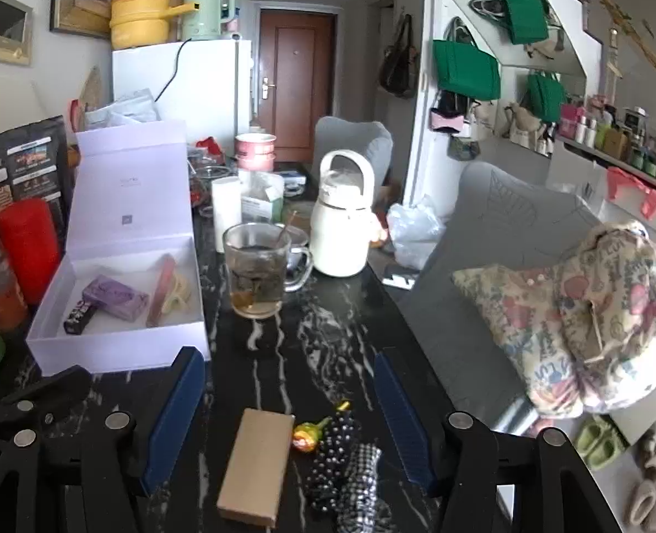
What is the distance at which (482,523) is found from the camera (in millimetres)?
48

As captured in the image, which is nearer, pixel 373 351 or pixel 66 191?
pixel 373 351

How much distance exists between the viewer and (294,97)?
12.060 feet

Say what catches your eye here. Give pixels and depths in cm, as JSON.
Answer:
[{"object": "small candy", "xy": [307, 438], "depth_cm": 27.5}, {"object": "tan box", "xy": [256, 468], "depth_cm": 23.0}]

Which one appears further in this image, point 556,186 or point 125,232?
point 556,186

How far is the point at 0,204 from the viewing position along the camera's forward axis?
35.8 cm

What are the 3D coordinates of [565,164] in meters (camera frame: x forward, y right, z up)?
(1.310, 1.183, 0.481)

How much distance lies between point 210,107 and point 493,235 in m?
0.992

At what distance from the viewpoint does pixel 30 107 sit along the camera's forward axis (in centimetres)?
51.0

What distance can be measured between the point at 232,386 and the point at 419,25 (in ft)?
7.375

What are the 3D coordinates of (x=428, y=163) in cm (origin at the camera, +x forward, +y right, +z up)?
(206.0, 65.9, 65.9)

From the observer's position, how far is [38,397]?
0.297 ft

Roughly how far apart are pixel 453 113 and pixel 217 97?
1421 millimetres

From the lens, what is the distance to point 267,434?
0.850 feet

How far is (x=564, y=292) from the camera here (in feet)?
1.156

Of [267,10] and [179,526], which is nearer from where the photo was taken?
[179,526]

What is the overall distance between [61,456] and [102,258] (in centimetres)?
50.4

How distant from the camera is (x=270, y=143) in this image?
26.32 inches
